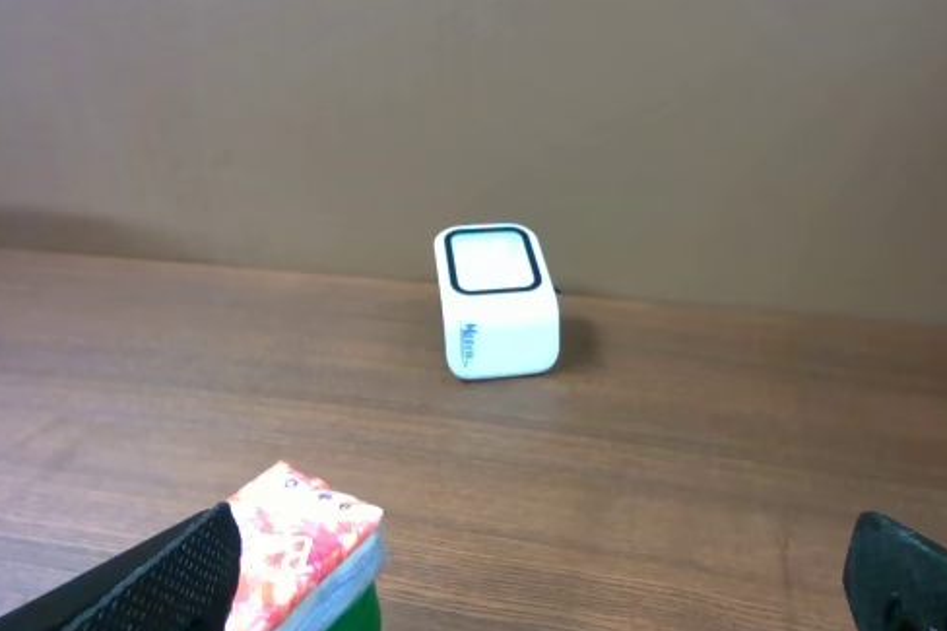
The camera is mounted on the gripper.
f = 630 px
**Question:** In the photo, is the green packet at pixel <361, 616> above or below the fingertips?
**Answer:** In the photo, the green packet at pixel <361, 616> is below the fingertips.

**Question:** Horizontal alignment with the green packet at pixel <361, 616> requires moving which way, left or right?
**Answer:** Should be left.

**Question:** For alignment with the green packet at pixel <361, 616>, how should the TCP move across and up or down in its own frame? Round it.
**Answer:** It's 6 cm left and 10 cm down in the gripper's frame.

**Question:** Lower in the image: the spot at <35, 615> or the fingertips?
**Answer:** In the image, the spot at <35, 615> appears lower than the fingertips.

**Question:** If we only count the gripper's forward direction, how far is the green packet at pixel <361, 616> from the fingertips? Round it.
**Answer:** Roughly 7 cm.

